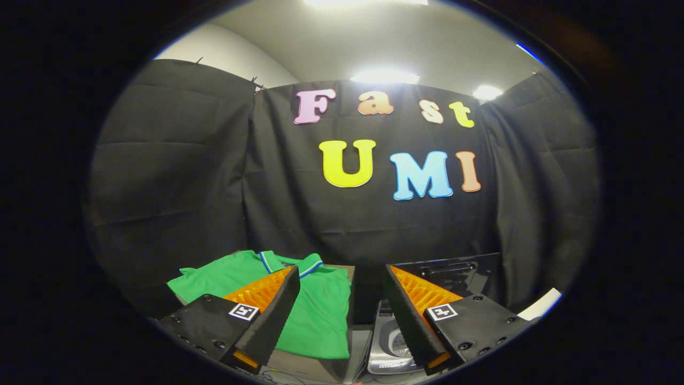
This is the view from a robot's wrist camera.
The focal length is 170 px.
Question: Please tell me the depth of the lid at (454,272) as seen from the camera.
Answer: 359 mm

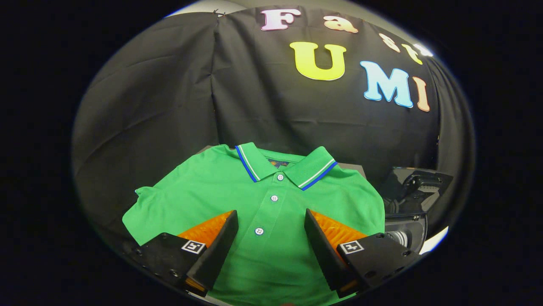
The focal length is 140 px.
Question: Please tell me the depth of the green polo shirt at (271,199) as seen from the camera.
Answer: 173 mm

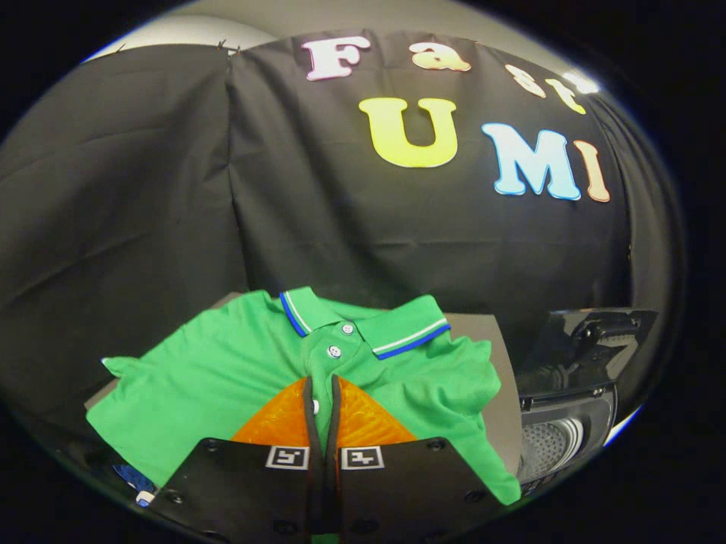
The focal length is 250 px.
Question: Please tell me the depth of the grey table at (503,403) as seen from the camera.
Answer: 150 mm

